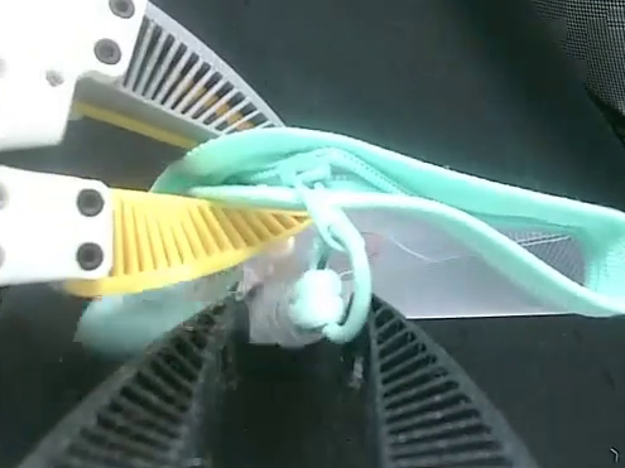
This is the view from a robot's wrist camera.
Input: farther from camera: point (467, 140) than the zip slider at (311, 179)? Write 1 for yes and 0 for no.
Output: 1
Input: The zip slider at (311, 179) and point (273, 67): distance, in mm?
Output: It comes to 294 millimeters.
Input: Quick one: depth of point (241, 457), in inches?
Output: It's 11.7 inches away.
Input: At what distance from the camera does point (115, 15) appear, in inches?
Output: Somewhere near 4.5 inches.
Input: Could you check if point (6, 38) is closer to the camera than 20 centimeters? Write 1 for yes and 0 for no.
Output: 1
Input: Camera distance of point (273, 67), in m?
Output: It's roughly 0.412 meters from the lens.
